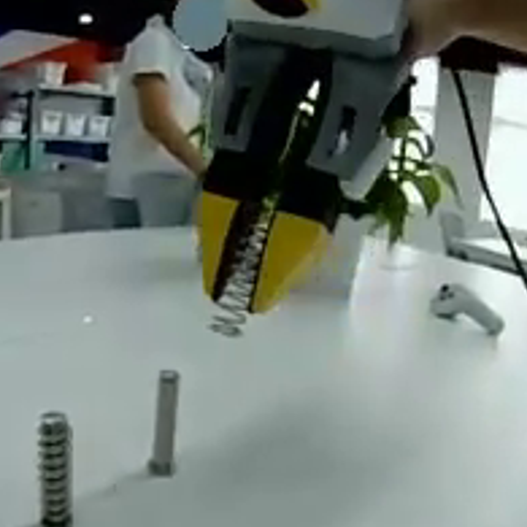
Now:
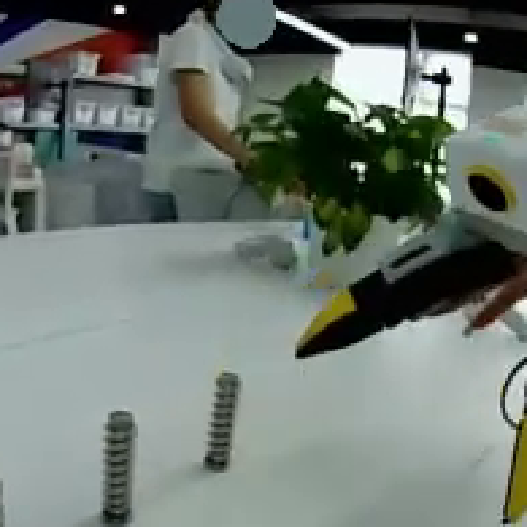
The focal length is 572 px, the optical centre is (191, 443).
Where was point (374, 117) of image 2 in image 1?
hidden
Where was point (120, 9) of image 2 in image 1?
[86, 18]
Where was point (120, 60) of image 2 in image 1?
[86, 70]
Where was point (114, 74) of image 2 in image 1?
[81, 83]
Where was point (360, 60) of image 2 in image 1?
hidden
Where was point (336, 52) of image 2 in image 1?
hidden
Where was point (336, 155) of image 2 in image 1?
hidden
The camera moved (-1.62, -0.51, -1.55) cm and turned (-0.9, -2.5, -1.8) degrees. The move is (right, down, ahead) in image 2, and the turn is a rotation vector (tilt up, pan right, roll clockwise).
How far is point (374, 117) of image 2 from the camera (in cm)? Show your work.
Same point in image 1: hidden, so can't triangulate
Estimated depth ≈ 72.3 cm
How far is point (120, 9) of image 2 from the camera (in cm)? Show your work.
Same point in image 1: (86, 18)
Lens distortion: too large to triangulate
Estimated depth ≈ 495.7 cm
